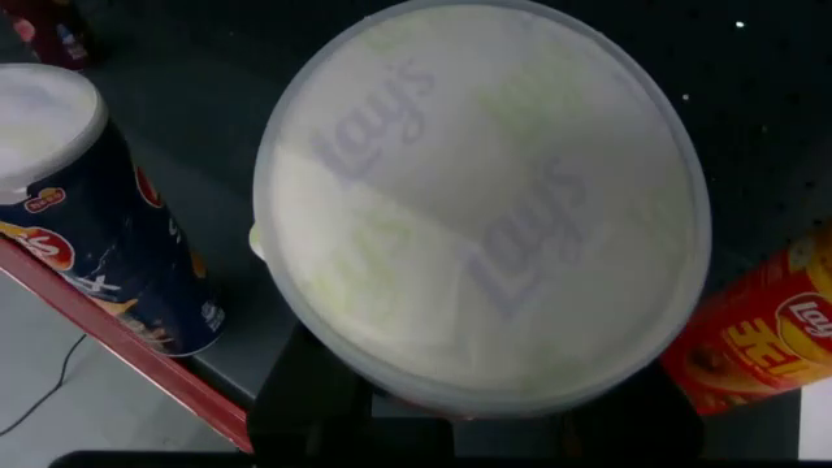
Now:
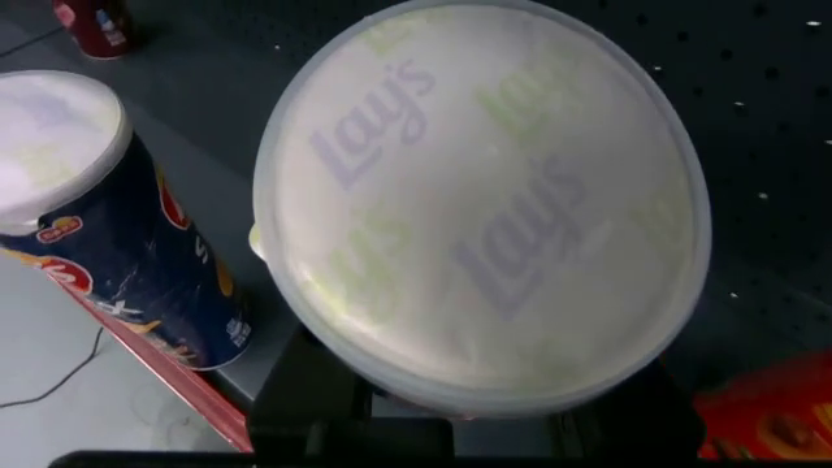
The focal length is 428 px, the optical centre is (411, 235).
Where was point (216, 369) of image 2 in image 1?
[193, 355]
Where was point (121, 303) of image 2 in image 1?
[101, 278]
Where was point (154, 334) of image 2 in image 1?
[130, 315]
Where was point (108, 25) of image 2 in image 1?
[69, 39]
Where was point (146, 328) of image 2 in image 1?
[123, 307]
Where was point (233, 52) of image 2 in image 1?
[196, 63]
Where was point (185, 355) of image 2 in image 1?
[161, 339]
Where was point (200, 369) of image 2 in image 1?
[177, 356]
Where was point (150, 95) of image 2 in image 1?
[115, 106]
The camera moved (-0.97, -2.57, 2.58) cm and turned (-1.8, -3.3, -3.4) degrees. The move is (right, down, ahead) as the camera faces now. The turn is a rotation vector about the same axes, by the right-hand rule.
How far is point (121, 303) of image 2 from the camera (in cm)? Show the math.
Same point in image 1: (101, 278)
Lens distortion: small
Corrected for the turn = (101, 278) rotated by (1.8, 3.3, 3.4) degrees = (136, 246)
Disparity in y = 246 - 303 = -57 px
Pixels from centre = 246 - 235 = 11 px
Depth = (focal length * move down - pixels from centre * move ahead) / disparity = (428 * (-2.57) - 11 * 2.58) / (-57) = (-1099.96 - 28.38) / (-57) = -1128.34 / (-57) = 19.8 cm
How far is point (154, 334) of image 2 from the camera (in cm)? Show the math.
Same point in image 1: (130, 315)
Lens distortion: small
Corrected for the turn = (130, 315) rotated by (1.8, 3.3, 3.4) degrees = (162, 283)
Disparity in y = 283 - 334 = -51 px
Pixels from centre = 283 - 235 = 48 px
Depth = (focal length * move down - pixels from centre * move ahead) / disparity = (428 * (-2.57) - 48 * 2.58) / (-51) = (-1099.96 - 123.84) / (-51) = -1223.8 / (-51) = 24.0 cm
